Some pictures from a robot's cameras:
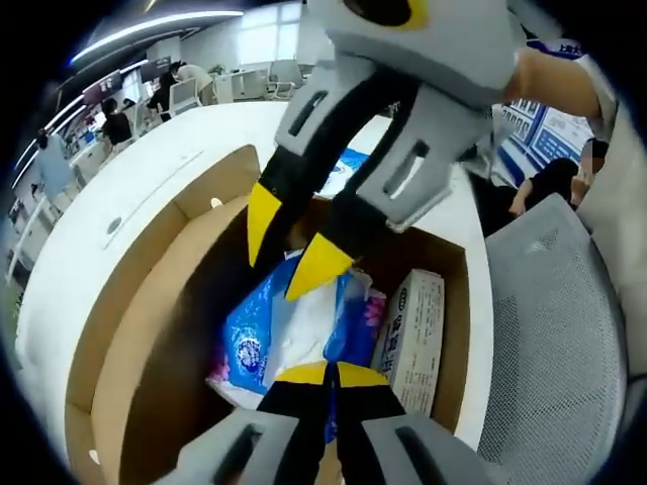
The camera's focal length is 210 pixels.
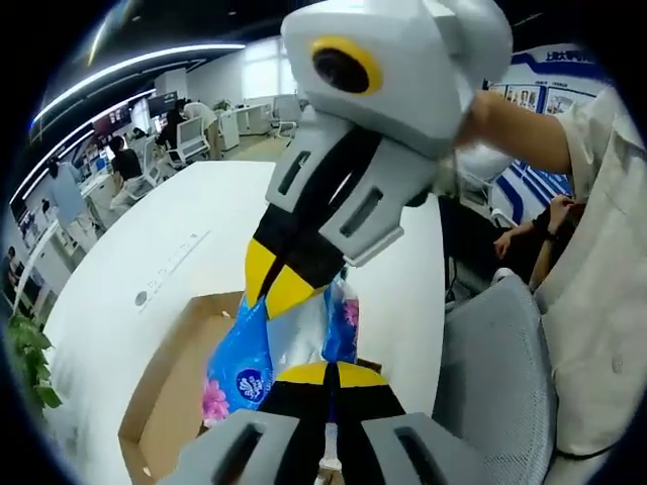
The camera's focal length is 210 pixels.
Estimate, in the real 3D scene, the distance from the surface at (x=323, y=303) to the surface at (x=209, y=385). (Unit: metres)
About 0.089 meters.

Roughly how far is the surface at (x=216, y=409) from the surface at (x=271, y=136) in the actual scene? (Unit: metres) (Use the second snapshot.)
About 4.401 meters.

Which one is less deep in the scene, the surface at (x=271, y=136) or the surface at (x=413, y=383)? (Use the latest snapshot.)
The surface at (x=413, y=383).

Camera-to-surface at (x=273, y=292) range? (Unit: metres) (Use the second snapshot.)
About 0.109 meters.

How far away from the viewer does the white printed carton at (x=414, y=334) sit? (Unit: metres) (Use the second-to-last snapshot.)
About 0.119 meters.

